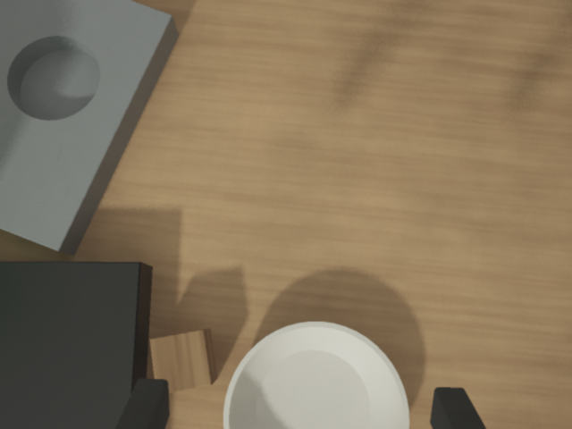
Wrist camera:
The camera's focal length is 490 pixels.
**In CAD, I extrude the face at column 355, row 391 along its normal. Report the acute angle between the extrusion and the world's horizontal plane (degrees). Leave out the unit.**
90

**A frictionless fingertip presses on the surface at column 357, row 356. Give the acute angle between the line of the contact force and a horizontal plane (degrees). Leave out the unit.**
48

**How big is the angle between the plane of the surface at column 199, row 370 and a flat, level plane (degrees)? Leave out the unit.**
0

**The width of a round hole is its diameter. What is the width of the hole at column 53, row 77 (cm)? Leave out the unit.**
5.0

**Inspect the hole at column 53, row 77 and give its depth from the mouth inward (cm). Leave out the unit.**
1.4

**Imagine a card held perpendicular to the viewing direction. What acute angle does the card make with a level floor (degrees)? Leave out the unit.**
12

